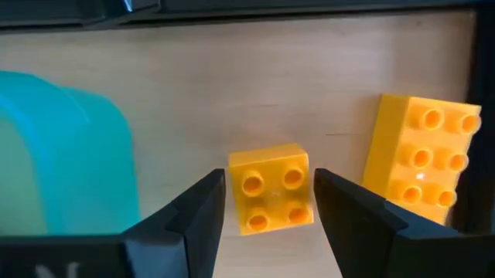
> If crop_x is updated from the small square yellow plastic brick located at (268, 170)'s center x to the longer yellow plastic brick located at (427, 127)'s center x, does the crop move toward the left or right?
right
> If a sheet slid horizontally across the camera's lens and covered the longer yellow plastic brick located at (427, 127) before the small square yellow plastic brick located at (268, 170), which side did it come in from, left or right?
right
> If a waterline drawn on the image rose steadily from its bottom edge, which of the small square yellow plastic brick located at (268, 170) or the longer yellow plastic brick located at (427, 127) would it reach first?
the small square yellow plastic brick
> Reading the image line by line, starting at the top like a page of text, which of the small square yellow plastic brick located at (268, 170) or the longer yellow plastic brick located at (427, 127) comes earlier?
the longer yellow plastic brick
